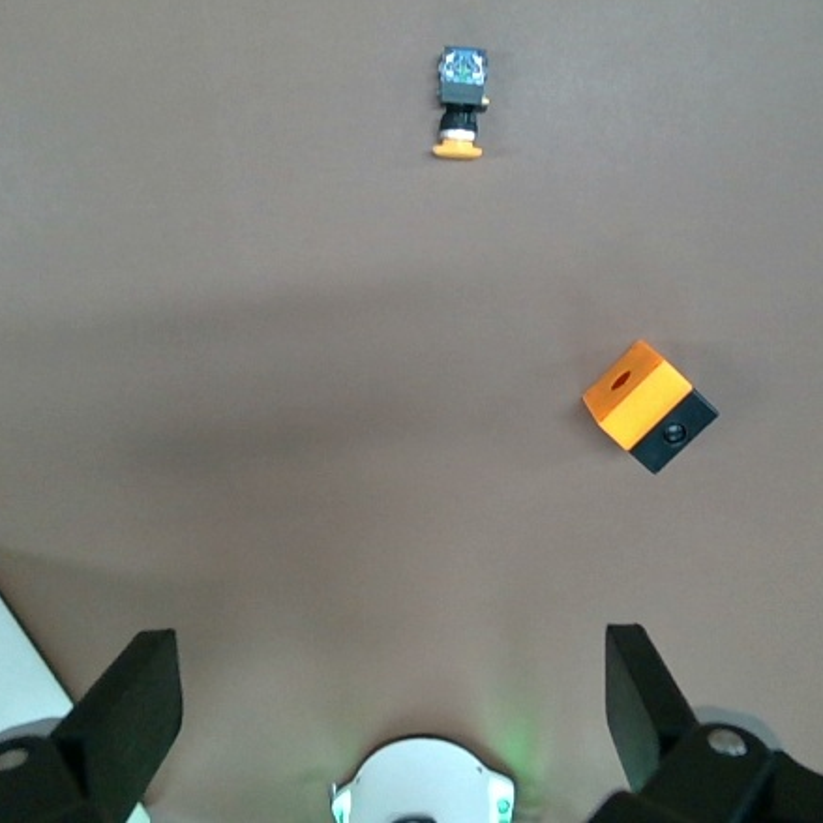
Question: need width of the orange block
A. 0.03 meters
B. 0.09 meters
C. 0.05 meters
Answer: B

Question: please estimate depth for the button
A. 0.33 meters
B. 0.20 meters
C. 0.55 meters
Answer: C

